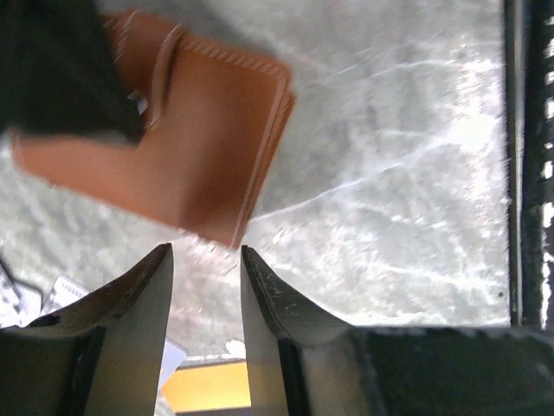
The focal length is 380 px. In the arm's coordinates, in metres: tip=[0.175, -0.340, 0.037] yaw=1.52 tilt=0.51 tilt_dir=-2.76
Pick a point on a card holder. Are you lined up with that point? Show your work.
Card holder: at (185, 179)
Spot straight below the gripper: (212, 241)
Error right in the picture ≈ -0.010 m
Error up in the picture ≈ 0.027 m
Picture right, in the arm's axes = (cos(yaw), sin(yaw)) = (cos(1.52), sin(1.52)) = (0.051, 0.999)
Picture up, in the arm's axes = (-sin(yaw), cos(yaw)) = (-0.999, 0.051)
Move = error right × picture right + error up × picture up = -0.010 × (0.051, 0.999) + 0.027 × (-0.999, 0.051) = (-0.027, -0.009) m
Goal = tip + move = (0.175, -0.340) + (-0.027, -0.009) = (0.148, -0.349) m
Distance to move = √((-0.027)² + (-0.009)²) = 0.028 m
Lined up (within 0.02 m)? 0.028 ≥ 0.02, so no
